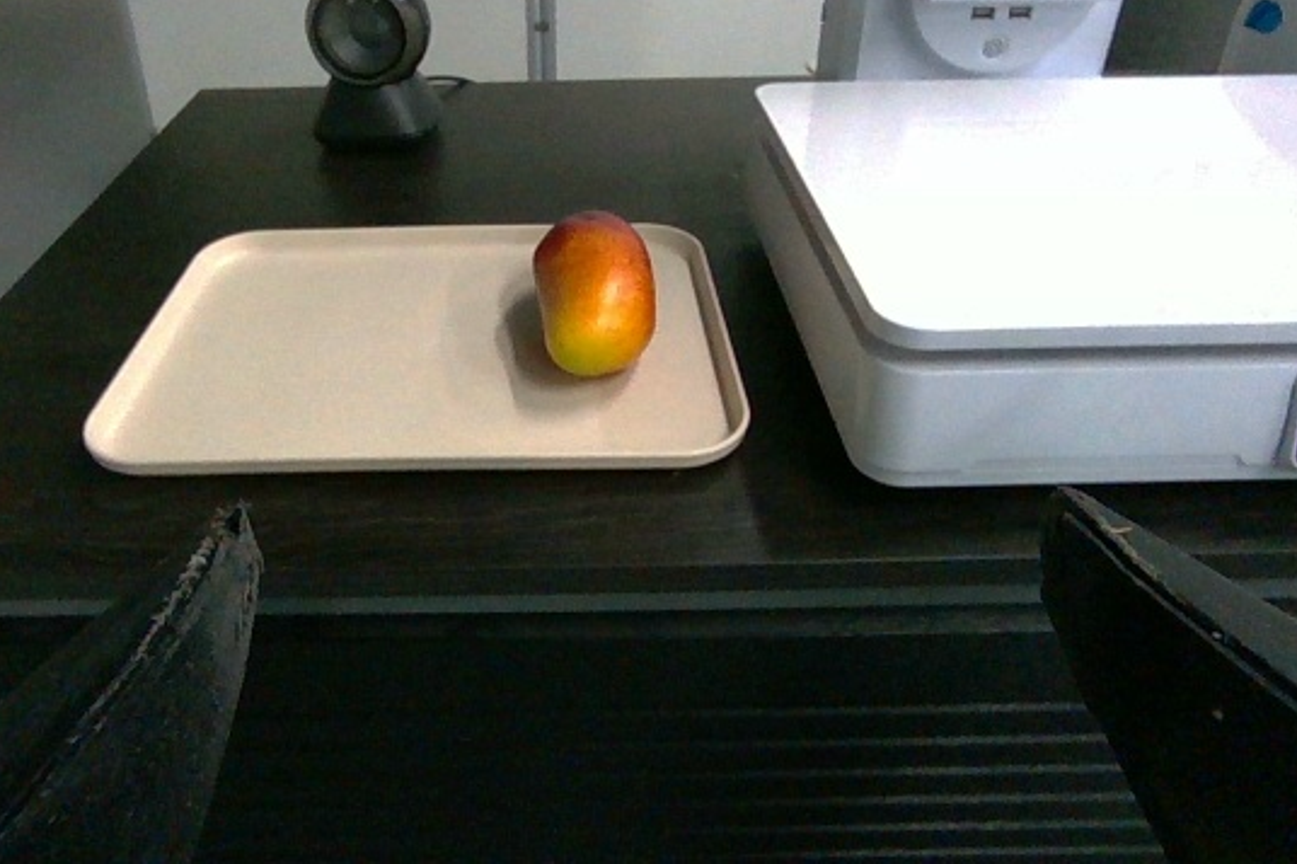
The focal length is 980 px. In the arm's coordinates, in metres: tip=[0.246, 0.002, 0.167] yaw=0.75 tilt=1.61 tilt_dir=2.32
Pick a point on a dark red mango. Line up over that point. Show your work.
Dark red mango: at (594, 294)
Going straight down, the gripper lands: below the picture
Error right in the picture ≈ 0.010 m
Error up in the picture ≈ 0.325 m
Picture right, in the arm's axes = (cos(yaw), sin(yaw)) = (cos(0.75), sin(0.75)) = (0.732, 0.682)
Picture up, in the arm's axes = (-sin(yaw), cos(yaw)) = (-0.682, 0.732)
Move = error right × picture right + error up × picture up = 0.010 × (0.732, 0.682) + 0.325 × (-0.682, 0.732) = (-0.214, 0.245) m
Goal = tip + move = (0.246, 0.002) + (-0.214, 0.245) = (0.032, 0.247) m
Distance to move = √((-0.214)² + 0.245²) = 0.325 m
Lined up before the move (within 0.02 m)? 0.325 ≥ 0.02, so no
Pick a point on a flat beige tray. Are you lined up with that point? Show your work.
Flat beige tray: at (339, 356)
Going straight down, the gripper lands: below the picture
Error right in the picture ≈ -0.119 m
Error up in the picture ≈ 0.350 m
Picture right, in the arm's axes = (cos(yaw), sin(yaw)) = (cos(0.75), sin(0.75)) = (0.732, 0.682)
Picture up, in the arm's axes = (-sin(yaw), cos(yaw)) = (-0.682, 0.732)
Move = error right × picture right + error up × picture up = -0.119 × (0.732, 0.682) + 0.350 × (-0.682, 0.732) = (-0.326, 0.175) m
Goal = tip + move = (0.246, 0.002) + (-0.326, 0.175) = (-0.080, 0.177) m
Distance to move = √((-0.326)² + 0.175²) = 0.370 m
Lined up (within 0.02 m)? 0.370 ≥ 0.02, so no
